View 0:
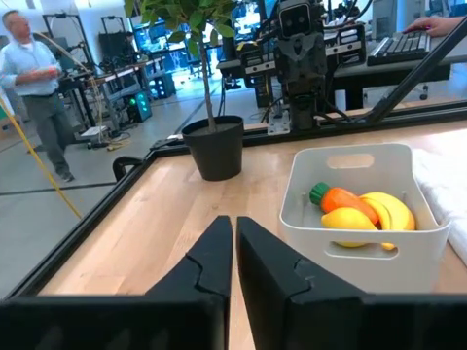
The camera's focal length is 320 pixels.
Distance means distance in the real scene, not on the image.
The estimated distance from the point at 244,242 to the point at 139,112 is 192.2 in.
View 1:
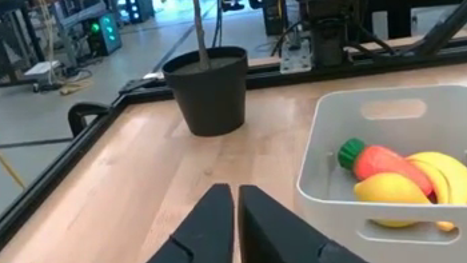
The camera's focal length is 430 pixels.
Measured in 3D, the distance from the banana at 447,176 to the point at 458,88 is 3.7 in.
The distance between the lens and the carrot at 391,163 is 15.1 in.
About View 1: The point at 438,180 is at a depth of 14.5 in.
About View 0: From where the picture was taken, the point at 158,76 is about 207.6 in away.
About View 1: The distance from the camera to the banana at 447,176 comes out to 14.4 in.
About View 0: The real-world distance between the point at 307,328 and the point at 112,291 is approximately 14.5 in.
